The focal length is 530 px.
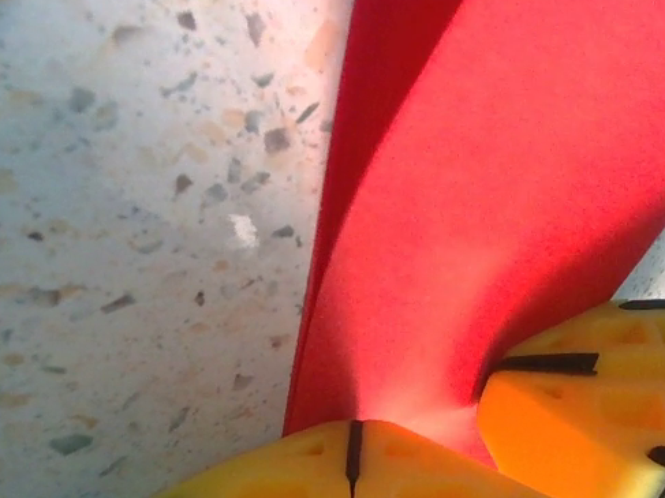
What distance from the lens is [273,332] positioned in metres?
0.072

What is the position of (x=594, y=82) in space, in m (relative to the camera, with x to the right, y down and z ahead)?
(0.044, -0.028, 0.087)

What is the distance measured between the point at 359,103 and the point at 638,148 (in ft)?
0.232

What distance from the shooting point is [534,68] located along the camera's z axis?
78 millimetres

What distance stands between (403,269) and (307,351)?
0.019 metres

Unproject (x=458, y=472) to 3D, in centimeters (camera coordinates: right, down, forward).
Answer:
(1.7, 3.0, 7.0)

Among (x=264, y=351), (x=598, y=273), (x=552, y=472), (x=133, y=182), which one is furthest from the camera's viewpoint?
(x=598, y=273)

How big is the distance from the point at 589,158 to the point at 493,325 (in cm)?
3.7

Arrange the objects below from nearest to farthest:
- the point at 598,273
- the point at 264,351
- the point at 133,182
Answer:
1. the point at 133,182
2. the point at 264,351
3. the point at 598,273

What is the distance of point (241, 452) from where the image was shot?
7.8cm

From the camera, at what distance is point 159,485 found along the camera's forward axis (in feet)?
0.230

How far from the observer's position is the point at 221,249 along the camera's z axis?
6.1cm

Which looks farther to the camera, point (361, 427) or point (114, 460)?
point (361, 427)

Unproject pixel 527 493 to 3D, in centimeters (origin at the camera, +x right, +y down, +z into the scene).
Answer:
(2.4, 3.0, 6.5)

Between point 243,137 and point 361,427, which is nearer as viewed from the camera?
point 243,137

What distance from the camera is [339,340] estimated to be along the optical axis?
3.17 inches

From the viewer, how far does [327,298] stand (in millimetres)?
75

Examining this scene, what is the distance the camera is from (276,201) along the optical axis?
63 mm

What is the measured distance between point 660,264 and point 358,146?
5.77 inches

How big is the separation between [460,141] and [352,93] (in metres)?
0.021

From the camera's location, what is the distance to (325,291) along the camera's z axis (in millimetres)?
74

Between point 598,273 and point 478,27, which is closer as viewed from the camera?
point 478,27
